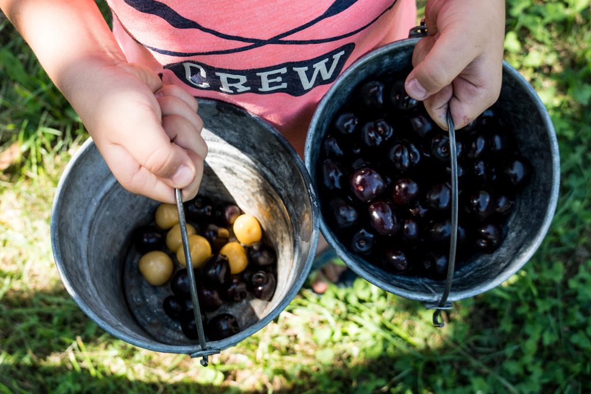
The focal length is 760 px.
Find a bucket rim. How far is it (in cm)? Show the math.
Pixel: (189, 348)
Endpoints: (59, 272), (319, 227)
Span in pixels = √((319 - 59)² + (272 - 227)²) = 264 px
Real span ≈ 14.4 cm
Distance = focal length × real span / span in pixels = 760 × 14.4 / 264 = 41.5 cm
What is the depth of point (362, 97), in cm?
46.5
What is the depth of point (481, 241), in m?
0.458
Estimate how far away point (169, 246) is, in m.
0.550
